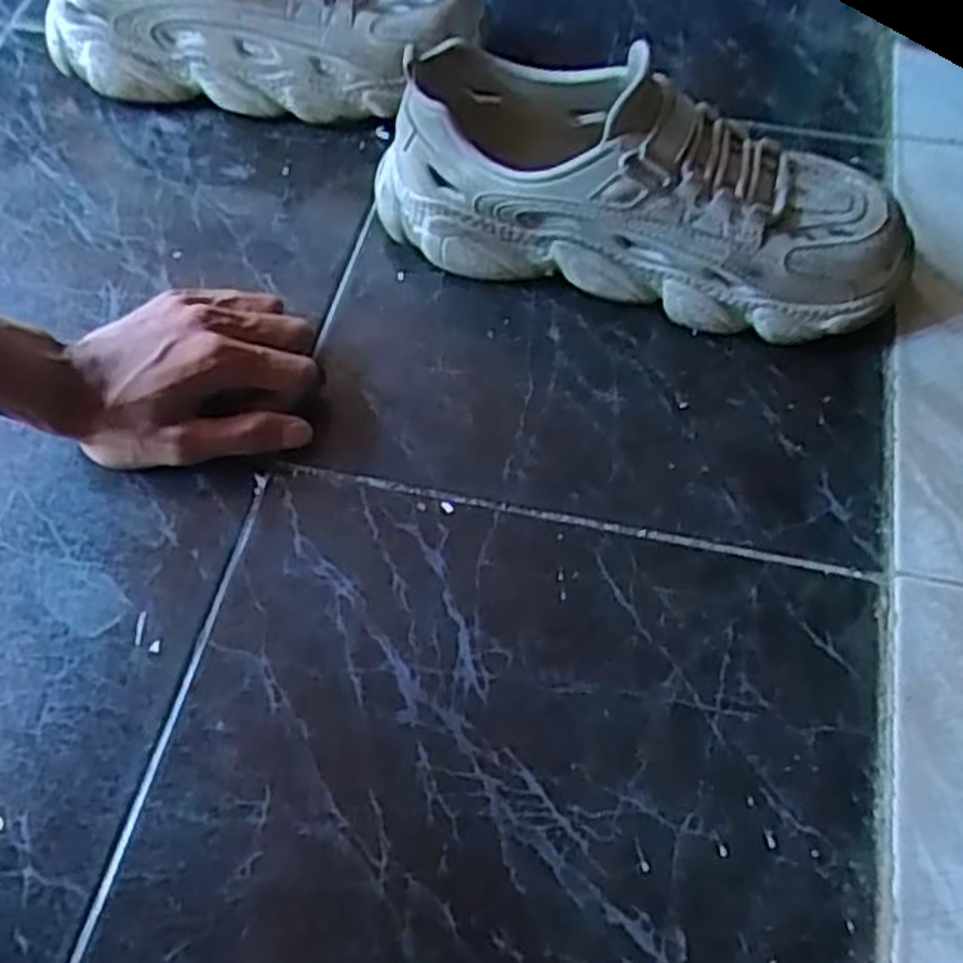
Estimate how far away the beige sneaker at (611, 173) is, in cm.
47.9
